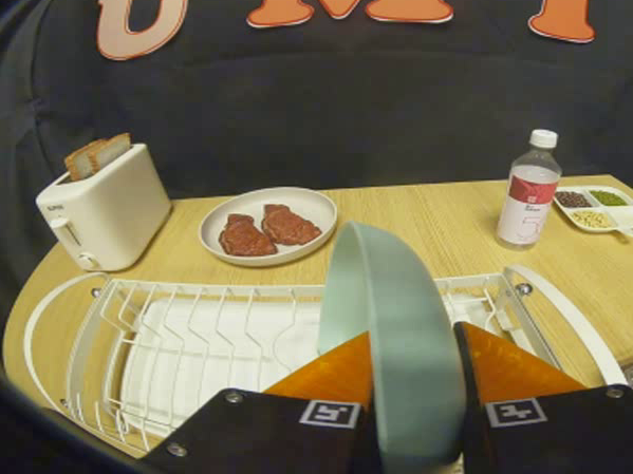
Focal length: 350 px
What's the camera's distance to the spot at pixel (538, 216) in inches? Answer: 14.0
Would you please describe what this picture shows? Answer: A gripper holds a pale blue-green dish over a white wire rack on a wooden table, with a toaster, a plate of what looks like meat, a bottle and a divided dish of small foods behind it, in front of a dark cloth with orange letters.
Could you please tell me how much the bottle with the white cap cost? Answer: I'm sorry, but the photo doesn't show how much the bottle cost.
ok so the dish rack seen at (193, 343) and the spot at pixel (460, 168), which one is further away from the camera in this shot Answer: spot at pixel (460, 168)
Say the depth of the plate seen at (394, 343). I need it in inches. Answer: 3.6
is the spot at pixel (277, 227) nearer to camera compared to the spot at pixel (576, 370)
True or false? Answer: false
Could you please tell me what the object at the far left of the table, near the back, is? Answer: It is a white toaster with slices of bread sticking out of the top.
